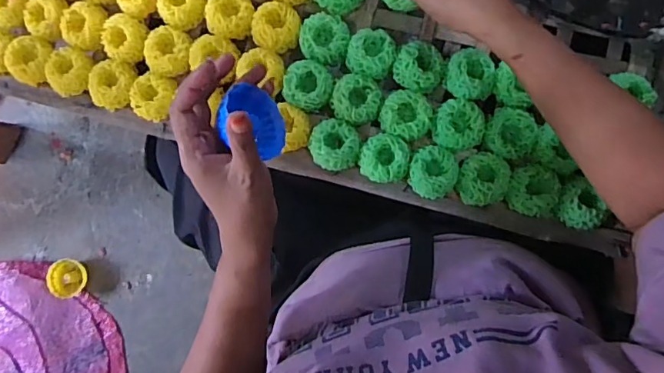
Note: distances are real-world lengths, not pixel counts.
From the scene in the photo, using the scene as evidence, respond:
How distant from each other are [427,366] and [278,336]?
0.711ft

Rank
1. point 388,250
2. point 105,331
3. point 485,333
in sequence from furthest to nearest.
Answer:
point 105,331 > point 388,250 > point 485,333

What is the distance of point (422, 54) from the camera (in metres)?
0.496

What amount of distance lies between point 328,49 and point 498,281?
11.04 inches

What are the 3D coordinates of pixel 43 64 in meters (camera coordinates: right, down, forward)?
(-0.316, -0.134, 0.539)

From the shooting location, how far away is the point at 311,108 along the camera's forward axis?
50.4cm

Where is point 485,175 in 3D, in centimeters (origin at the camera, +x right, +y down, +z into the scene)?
(15.3, -1.1, 48.9)

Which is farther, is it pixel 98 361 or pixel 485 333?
pixel 98 361

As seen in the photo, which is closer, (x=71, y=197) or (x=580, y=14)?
(x=580, y=14)

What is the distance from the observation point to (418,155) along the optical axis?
493 millimetres

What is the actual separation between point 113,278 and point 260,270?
51.8 centimetres

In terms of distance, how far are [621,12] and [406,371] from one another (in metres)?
0.430

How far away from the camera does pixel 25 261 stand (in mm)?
812

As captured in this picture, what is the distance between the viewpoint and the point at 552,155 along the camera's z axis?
48.5cm

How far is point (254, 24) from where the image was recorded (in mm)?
511

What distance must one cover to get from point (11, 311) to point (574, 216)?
841mm

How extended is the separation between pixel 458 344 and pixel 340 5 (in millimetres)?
349

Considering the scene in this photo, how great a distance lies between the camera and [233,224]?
37.4 cm

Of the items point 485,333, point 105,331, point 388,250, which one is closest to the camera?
point 485,333

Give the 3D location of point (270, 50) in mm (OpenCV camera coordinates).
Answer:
(-64, -142, 510)

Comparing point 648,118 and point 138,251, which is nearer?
point 648,118

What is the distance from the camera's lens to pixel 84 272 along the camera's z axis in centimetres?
80.5

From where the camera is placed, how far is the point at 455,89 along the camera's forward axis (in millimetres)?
494
